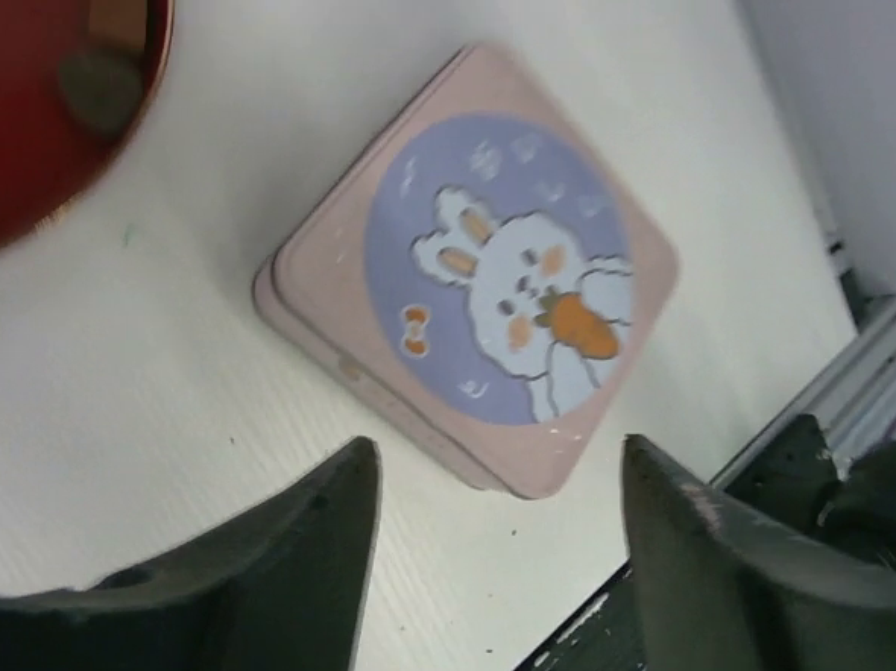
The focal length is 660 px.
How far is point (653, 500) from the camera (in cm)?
11.2
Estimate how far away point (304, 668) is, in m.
0.092
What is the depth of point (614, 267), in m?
0.376
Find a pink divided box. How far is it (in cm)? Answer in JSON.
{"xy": [466, 281], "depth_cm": 32.3}
